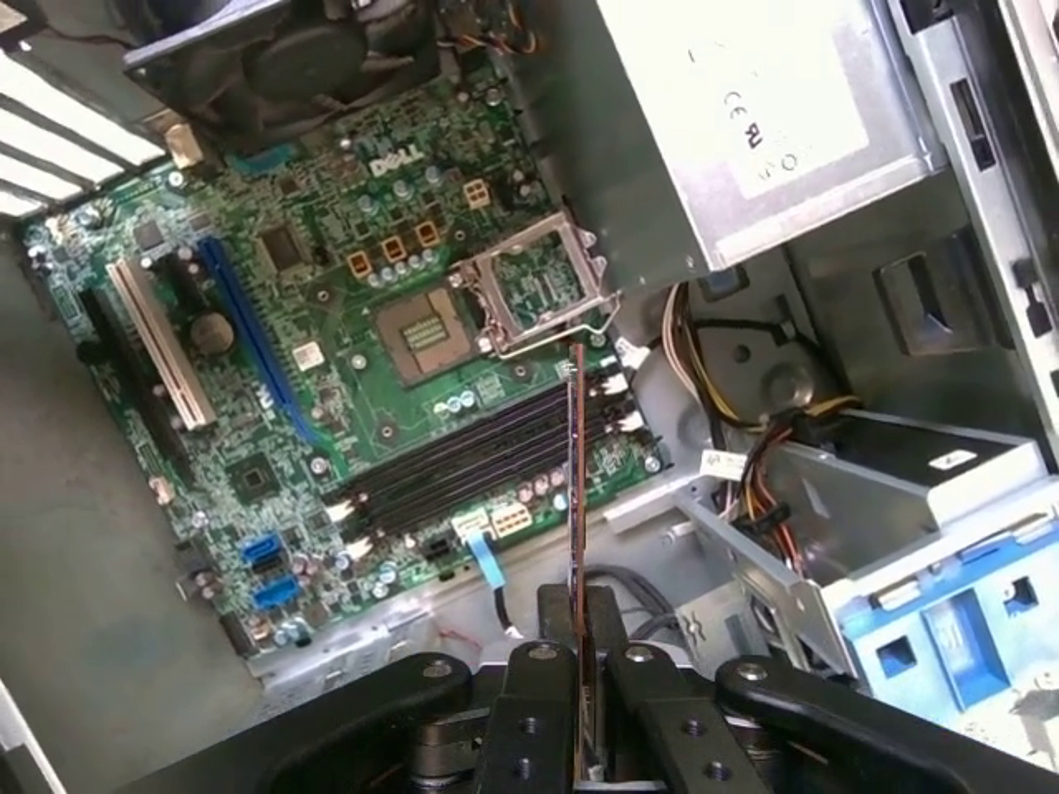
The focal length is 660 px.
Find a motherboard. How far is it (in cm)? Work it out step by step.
Position in the image: (318, 326)
Edge pixels: (134, 447), (591, 240)
Span in the image = sqrt((591 - 134)^2 + (447 - 240)^2) = 502 px
Real span ≈ 24.9 cm
Distance from the camera = focal length * real span / span in the image = 660 * 24.9 / 502 = 32.7 cm
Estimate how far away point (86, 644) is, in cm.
25.0
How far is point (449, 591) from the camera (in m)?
0.360
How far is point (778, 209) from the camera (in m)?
0.196
